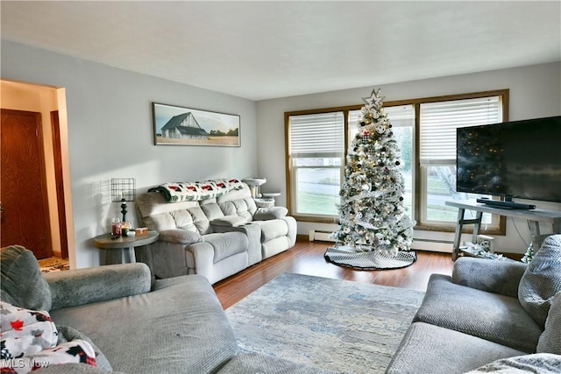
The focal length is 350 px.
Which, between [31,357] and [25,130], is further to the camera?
[25,130]

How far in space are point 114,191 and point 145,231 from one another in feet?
2.04

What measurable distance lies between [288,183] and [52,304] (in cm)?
427

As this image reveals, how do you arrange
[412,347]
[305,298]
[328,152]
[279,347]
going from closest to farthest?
[412,347], [279,347], [305,298], [328,152]

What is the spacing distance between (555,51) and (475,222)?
6.72 ft

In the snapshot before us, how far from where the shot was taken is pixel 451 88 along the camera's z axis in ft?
15.3

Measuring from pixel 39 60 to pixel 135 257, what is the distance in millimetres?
2132

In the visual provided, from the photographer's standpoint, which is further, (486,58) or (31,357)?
(486,58)

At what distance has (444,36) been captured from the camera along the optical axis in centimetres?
305

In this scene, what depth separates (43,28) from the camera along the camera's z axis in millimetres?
2697

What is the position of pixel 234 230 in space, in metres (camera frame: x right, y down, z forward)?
(-0.58, 0.55, 4.33)

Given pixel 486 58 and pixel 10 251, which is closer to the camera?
pixel 10 251

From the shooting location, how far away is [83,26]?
2.67 metres

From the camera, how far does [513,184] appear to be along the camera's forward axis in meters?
3.74

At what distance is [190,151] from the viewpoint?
4855 mm

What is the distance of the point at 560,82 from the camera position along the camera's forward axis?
4.10m

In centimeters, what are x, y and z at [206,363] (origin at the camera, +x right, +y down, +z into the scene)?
(-33, 79, 155)

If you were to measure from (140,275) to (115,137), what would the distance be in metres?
2.08

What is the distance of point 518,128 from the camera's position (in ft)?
12.0

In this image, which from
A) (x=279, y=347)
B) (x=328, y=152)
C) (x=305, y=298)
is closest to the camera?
(x=279, y=347)

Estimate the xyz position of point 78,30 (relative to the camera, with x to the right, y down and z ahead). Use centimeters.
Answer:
(-160, -124, 274)

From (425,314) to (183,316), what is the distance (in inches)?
53.6

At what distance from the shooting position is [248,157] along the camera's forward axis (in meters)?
6.04
